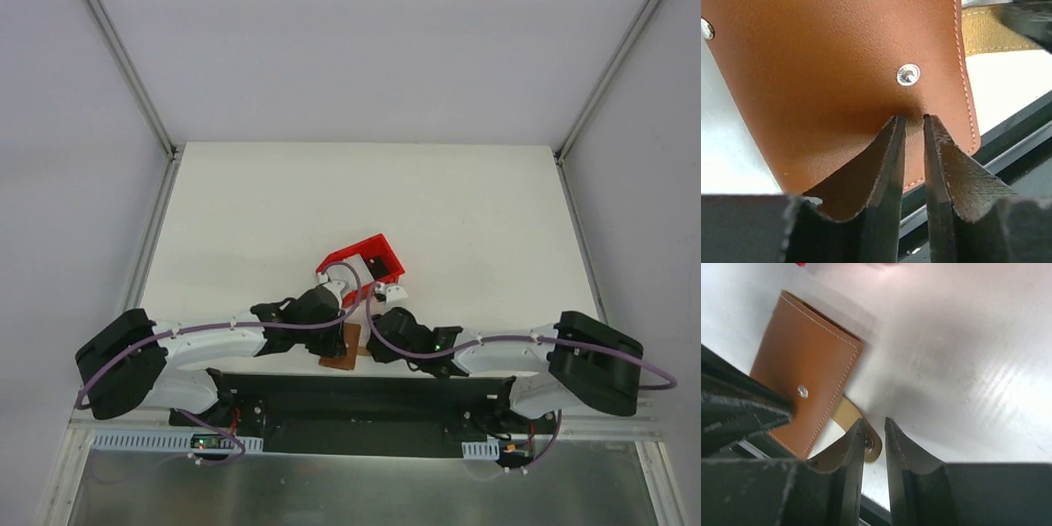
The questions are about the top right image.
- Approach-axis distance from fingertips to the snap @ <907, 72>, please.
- 0.4in forward.
